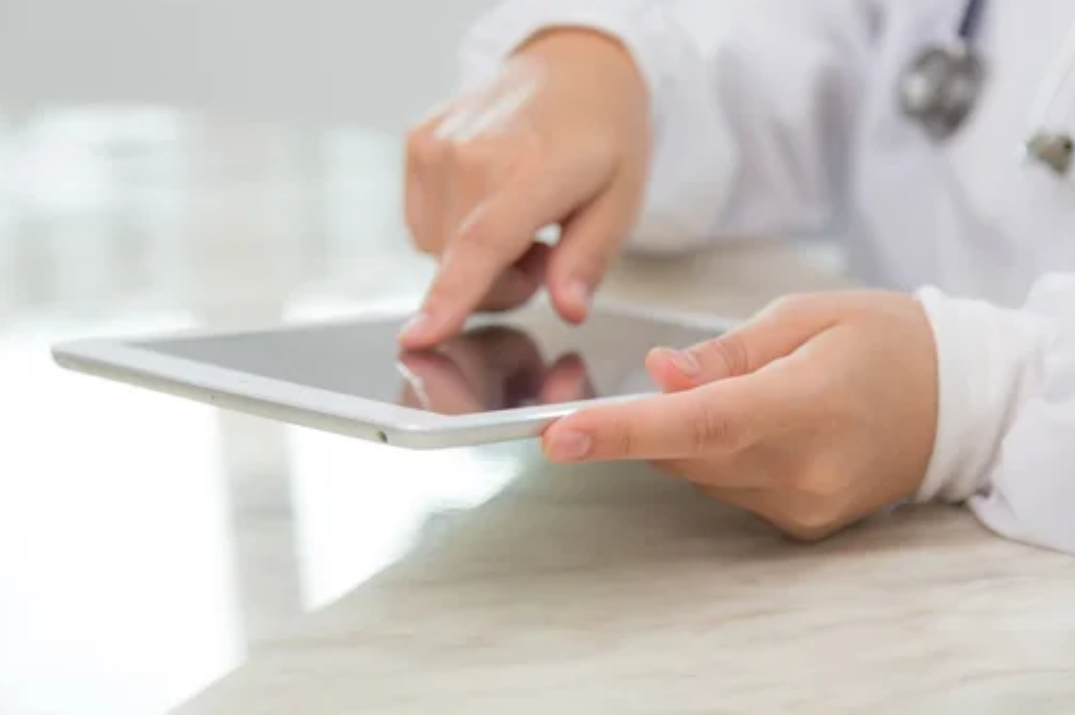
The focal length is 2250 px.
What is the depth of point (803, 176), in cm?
124.1
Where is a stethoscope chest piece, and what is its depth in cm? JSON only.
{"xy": [942, 87], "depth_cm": 105.1}
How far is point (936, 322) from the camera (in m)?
0.753
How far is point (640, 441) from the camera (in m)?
0.669
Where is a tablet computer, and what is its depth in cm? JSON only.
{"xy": [396, 379], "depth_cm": 71.9}
